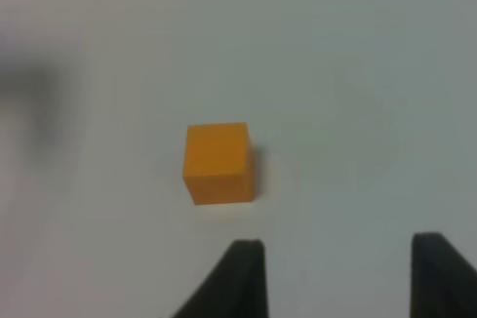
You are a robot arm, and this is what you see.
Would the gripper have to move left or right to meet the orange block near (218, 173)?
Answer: left
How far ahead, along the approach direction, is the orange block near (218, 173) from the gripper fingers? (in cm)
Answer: approximately 23.0cm
